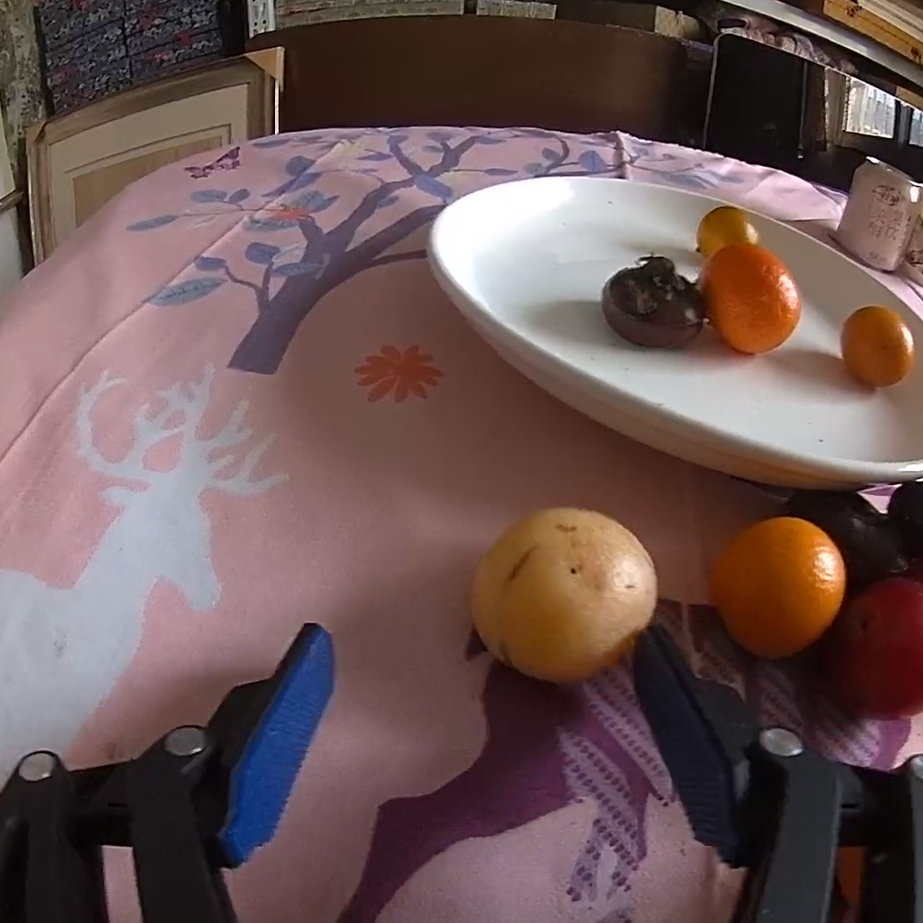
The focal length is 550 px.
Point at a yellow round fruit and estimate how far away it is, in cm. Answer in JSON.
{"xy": [565, 592], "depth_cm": 11.0}
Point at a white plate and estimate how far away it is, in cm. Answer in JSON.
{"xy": [525, 254], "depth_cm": 24.9}
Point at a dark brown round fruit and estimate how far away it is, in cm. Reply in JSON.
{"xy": [654, 306], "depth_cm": 19.0}
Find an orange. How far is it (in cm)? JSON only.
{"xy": [778, 579], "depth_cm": 11.6}
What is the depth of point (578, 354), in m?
0.199
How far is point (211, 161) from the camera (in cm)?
41.3
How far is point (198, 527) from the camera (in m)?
0.151
